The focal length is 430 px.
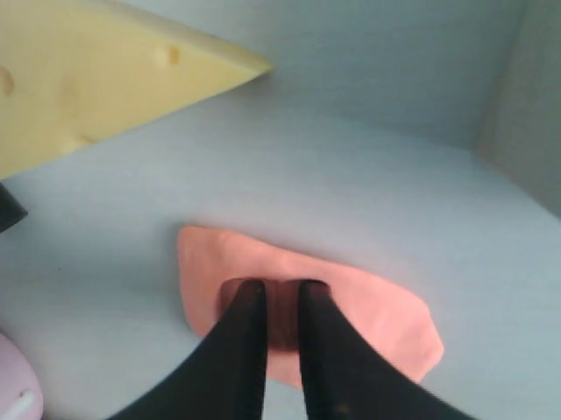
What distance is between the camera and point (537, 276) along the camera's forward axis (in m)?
0.125

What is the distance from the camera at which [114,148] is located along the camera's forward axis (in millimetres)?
130

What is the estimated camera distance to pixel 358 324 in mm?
125

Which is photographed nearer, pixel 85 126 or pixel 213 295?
pixel 85 126

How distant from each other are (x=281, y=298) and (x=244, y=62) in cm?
6.7

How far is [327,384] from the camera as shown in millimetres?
72

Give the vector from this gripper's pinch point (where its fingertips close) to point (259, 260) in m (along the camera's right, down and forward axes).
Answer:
(-0.007, -0.014, 0.003)

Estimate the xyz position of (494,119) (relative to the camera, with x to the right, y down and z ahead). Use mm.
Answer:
(54, -18, 109)

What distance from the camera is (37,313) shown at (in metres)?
0.154

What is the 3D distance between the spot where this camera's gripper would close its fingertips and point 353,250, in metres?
0.028

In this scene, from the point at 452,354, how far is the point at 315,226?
0.060 metres

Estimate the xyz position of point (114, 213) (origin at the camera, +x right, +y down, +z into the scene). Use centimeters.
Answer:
(-5.2, 0.7, 13.8)

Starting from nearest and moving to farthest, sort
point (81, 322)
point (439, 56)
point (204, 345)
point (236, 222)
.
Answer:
1. point (204, 345)
2. point (439, 56)
3. point (236, 222)
4. point (81, 322)

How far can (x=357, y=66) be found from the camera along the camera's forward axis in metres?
0.114

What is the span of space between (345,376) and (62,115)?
0.255 feet

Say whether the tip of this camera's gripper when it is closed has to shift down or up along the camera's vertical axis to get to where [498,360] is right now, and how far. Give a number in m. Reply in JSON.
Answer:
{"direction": "down", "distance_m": 0.018}

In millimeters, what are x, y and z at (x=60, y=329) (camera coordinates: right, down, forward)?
(-78, 49, 155)

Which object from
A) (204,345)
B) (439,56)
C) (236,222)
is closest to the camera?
(204,345)

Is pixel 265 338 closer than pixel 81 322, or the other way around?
pixel 265 338

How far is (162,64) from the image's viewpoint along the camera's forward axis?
0.288 ft

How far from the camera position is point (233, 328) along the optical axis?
0.089 meters

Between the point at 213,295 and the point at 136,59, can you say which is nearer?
the point at 136,59

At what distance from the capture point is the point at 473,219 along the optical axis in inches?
4.80

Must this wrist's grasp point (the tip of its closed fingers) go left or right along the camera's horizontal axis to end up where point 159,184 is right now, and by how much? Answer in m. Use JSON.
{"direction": "left", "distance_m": 0.038}

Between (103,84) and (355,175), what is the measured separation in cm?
6.9

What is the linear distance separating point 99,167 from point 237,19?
0.061 m

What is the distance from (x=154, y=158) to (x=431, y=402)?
9.7 cm
